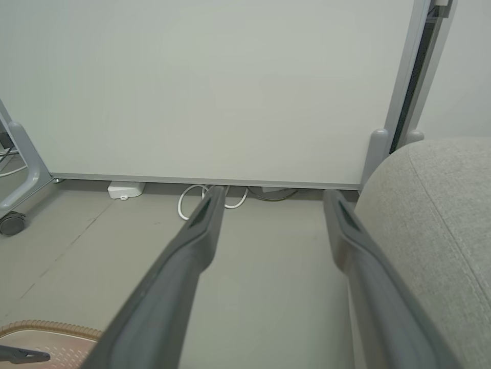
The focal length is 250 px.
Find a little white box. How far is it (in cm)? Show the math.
Pixel: (125, 189)
Endpoints: (107, 190), (142, 191)
Apparent size = sqrt((142 - 107)^2 + (191 - 190)^2) = 35 px
Physical size ≈ 10.1 cm
Distance = focal length * physical size / apparent size = 250 * 10.1 / 35 = 72.1 cm
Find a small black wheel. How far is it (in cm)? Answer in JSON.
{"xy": [10, 224], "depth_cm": 63.8}
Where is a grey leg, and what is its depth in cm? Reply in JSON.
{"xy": [31, 162], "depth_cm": 71.2}
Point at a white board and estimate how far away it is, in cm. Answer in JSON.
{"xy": [206, 77], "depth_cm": 55.2}
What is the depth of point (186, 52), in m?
0.524
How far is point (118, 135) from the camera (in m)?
0.655
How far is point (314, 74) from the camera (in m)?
0.531
